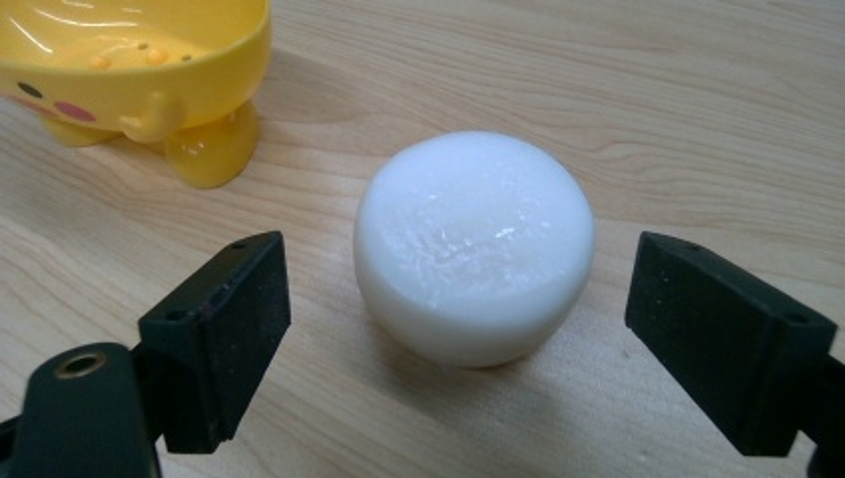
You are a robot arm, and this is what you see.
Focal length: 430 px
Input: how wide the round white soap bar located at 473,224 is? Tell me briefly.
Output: Probably around 0.061m.
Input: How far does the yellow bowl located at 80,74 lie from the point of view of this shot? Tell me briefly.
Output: The camera is 0.111m from the yellow bowl located at 80,74.
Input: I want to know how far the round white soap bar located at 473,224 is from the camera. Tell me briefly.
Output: Approximately 0.111m.
